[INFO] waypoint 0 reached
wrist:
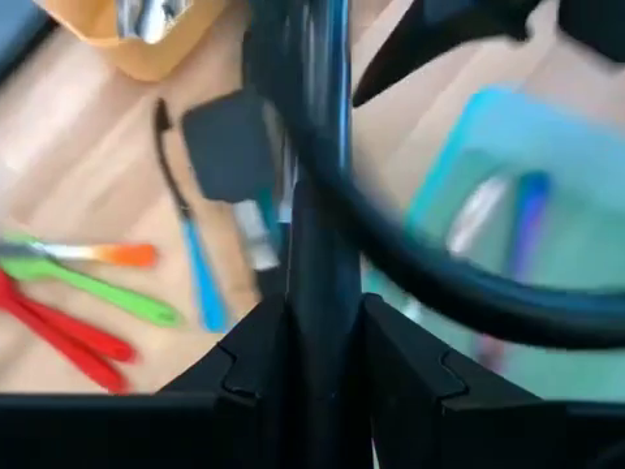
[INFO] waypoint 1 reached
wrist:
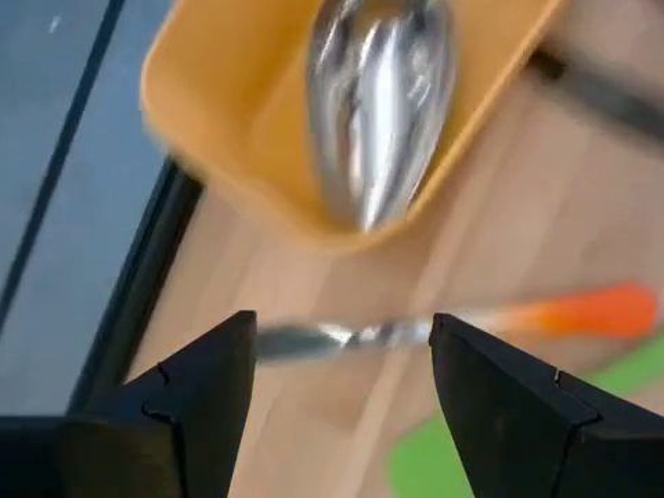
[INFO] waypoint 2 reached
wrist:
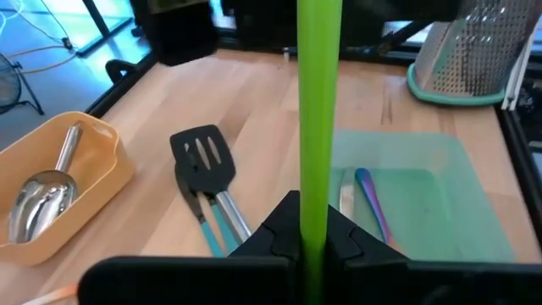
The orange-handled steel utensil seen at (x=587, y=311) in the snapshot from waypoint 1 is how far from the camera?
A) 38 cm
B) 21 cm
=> B
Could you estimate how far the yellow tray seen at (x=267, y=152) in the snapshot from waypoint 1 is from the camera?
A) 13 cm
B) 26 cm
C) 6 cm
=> B
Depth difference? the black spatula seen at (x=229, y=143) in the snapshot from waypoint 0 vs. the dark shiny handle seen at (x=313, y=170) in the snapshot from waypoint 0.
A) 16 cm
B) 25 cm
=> B
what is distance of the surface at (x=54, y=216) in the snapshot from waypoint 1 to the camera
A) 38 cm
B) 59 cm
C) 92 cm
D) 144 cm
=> D
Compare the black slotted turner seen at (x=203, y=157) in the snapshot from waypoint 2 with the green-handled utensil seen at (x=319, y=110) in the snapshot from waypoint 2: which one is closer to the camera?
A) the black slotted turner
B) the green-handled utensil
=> B
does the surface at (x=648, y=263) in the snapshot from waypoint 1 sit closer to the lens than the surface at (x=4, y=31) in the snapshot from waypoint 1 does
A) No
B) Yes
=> B
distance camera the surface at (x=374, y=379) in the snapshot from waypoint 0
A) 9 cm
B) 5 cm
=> A
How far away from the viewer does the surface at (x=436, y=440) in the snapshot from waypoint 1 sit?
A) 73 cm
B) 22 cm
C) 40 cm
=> B
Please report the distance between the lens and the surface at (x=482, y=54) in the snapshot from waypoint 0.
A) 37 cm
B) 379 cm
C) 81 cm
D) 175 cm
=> A
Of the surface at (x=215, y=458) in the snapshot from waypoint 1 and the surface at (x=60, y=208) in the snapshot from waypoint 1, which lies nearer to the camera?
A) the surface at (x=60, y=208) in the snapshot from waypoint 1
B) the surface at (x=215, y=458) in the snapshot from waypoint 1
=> B
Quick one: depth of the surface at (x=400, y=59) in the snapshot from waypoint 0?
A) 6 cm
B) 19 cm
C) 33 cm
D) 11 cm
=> B
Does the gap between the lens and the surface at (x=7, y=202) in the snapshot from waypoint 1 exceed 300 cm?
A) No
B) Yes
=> A
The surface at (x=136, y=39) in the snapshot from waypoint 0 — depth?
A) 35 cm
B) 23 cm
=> A
